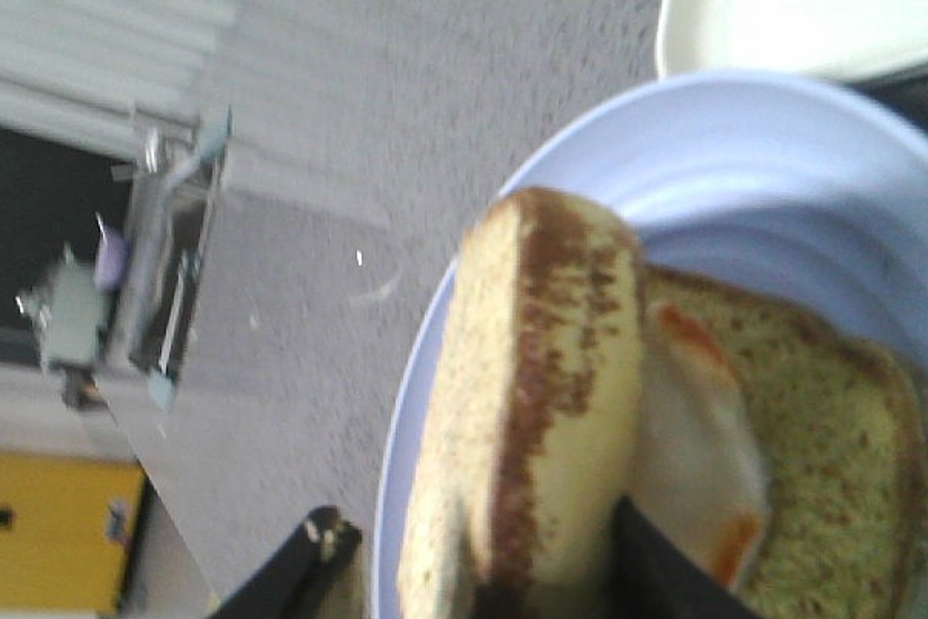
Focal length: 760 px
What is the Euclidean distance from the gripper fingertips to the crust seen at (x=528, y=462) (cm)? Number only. 2.5
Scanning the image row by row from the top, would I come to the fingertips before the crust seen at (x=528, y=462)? no
